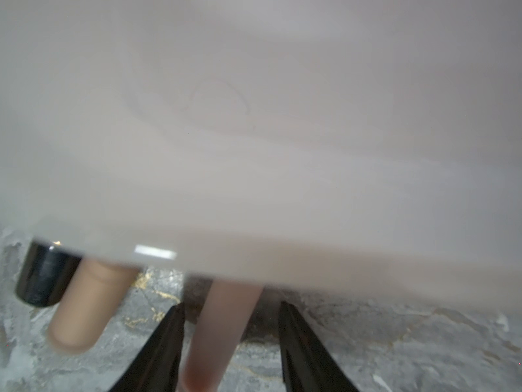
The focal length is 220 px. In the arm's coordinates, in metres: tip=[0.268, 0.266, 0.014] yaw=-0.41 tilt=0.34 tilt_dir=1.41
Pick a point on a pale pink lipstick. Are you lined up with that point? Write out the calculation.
Pale pink lipstick: pixel (221, 336)
Going straight down, the gripper lands at: (246, 319)
Offset right in the picture: about -0.008 m
Offset up in the picture: about 0.002 m
Picture right, in the arm's axes = (cos(yaw), sin(yaw)) = (cos(-0.41), sin(-0.41)) = (0.917, -0.399)
Picture up, in the arm's axes = (-sin(yaw), cos(yaw)) = (0.399, 0.917)
Move = offset right * picture right + offset up * picture up = -0.008 * (0.917, -0.399) + 0.002 * (0.399, 0.917) = (-0.007, 0.005) m
New position = tip + move = (0.268, 0.266) + (-0.007, 0.005) = (0.261, 0.271) m
Distance to move = sqrt((-0.007)^2 + 0.005^2) = 0.009 m
Lined up (within 0.02 m)? 0.009 < 0.02, so yes
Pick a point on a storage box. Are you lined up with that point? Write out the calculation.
Storage box: pixel (239, 135)
Going straight down, the gripper lands at: (246, 319)
Offset right in the picture: about -0.004 m
Offset up in the picture: about 0.074 m
Picture right, in the arm's axes = (cos(yaw), sin(yaw)) = (cos(-0.41), sin(-0.41)) = (0.917, -0.399)
Picture up, in the arm's axes = (-sin(yaw), cos(yaw)) = (0.399, 0.917)
Move = offset right * picture right + offset up * picture up = -0.004 * (0.917, -0.399) + 0.074 * (0.399, 0.917) = (0.026, 0.069) m
New position = tip + move = (0.268, 0.266) + (0.026, 0.069) = (0.294, 0.335) m
Distance to move = sqrt(0.026^2 + 0.069^2) = 0.074 m
Lined up (within 0.02 m)? 0.074 >= 0.02, so no
